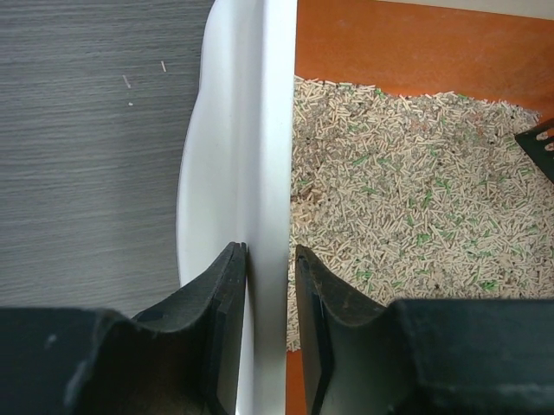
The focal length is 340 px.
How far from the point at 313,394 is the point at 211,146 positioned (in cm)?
13.6

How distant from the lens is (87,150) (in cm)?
26.1

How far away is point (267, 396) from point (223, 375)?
0.06 metres

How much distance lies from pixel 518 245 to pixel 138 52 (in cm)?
37.4

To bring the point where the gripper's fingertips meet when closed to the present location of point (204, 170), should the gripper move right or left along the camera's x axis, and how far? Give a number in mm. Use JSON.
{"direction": "left", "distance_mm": 36}

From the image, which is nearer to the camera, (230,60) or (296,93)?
(230,60)

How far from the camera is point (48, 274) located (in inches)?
10.29

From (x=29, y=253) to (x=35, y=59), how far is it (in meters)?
0.15

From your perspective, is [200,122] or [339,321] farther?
[200,122]

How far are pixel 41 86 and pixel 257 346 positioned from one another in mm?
257

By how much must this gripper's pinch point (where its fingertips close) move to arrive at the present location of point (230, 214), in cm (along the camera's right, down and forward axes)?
(-2.2, -1.5, 3.5)

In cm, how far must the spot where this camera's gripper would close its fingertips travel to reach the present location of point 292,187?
12.9

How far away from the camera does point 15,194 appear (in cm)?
25.5

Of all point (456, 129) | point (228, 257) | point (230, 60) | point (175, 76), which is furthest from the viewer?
point (456, 129)

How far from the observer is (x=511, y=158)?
313 millimetres

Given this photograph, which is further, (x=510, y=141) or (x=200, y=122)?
(x=510, y=141)

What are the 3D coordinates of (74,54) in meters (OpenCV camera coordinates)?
(-0.155, -0.118, 0.256)

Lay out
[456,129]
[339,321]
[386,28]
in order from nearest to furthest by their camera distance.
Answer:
[339,321]
[386,28]
[456,129]

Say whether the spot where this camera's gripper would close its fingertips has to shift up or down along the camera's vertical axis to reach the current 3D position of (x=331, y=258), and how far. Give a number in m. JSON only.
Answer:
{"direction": "down", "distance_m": 0.021}

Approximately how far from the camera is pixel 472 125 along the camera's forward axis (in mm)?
307

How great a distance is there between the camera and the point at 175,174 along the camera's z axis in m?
0.27

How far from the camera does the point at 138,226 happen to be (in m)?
0.27

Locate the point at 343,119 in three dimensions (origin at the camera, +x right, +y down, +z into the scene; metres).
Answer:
(0.054, -0.075, 0.283)

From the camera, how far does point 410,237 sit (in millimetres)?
294

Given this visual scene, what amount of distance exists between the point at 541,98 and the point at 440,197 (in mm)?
132

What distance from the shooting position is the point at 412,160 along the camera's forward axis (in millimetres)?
296

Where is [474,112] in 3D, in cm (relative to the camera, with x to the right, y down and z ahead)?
(18.0, -8.8, 30.8)
